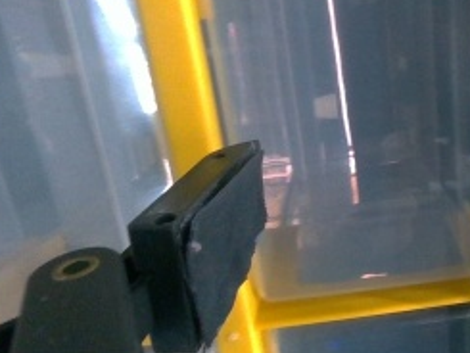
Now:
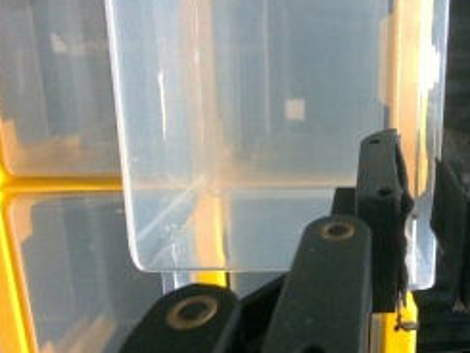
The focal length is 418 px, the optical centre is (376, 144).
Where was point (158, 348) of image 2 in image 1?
on the gripper
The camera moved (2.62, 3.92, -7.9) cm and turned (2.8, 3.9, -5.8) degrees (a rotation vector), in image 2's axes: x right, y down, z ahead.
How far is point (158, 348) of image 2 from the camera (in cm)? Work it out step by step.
Match in image 1: it moves with the camera, so can't triangulate
Depth ≈ 5.4 cm
